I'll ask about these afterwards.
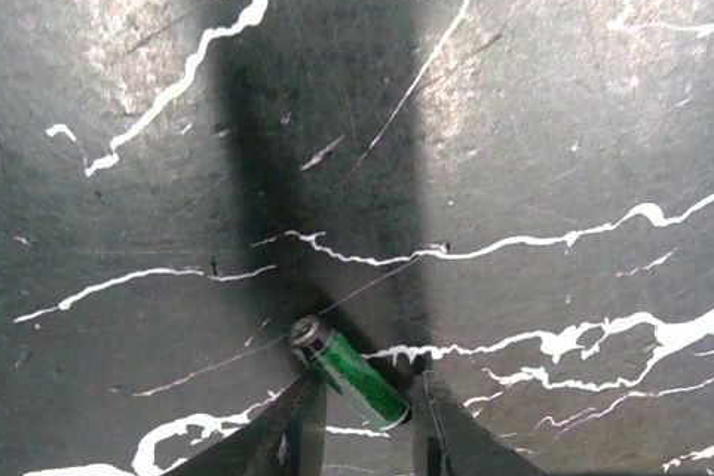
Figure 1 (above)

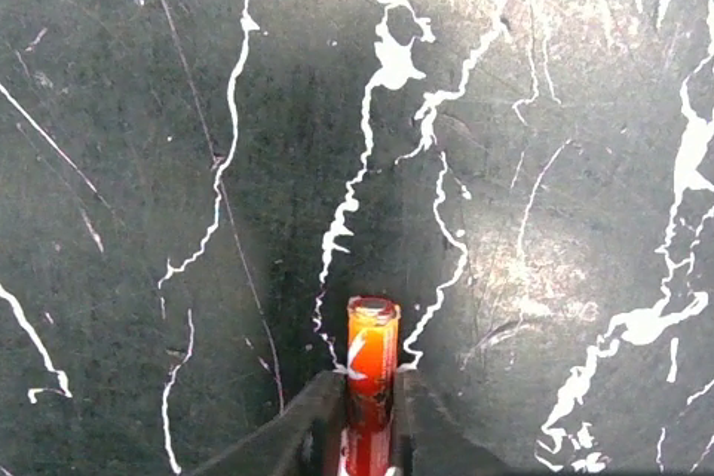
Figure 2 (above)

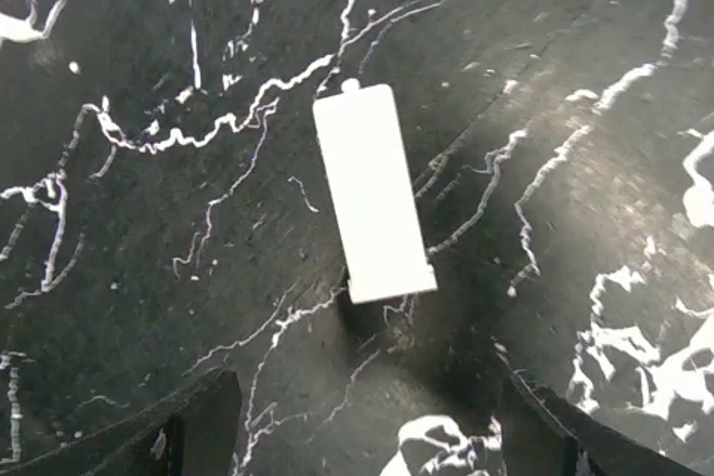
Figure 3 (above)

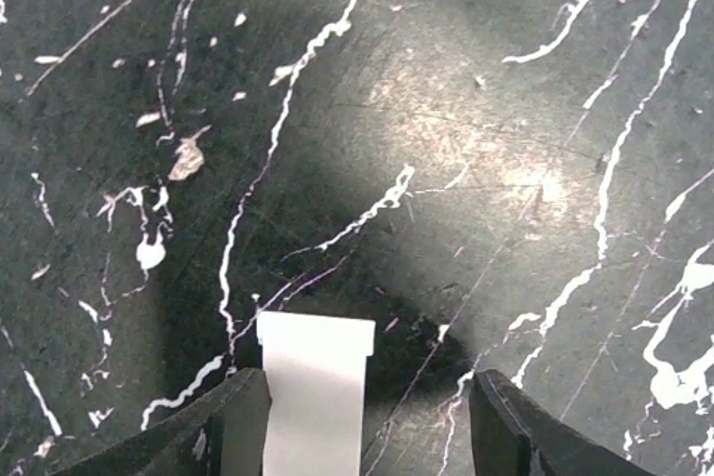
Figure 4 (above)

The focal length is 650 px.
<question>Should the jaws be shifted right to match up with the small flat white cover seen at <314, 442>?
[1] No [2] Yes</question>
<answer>1</answer>
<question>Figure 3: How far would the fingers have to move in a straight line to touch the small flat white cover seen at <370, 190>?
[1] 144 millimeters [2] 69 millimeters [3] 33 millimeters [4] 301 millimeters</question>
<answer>2</answer>
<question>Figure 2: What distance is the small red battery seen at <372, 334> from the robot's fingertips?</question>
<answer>17 millimeters</answer>
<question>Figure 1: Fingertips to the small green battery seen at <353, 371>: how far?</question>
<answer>6 millimeters</answer>
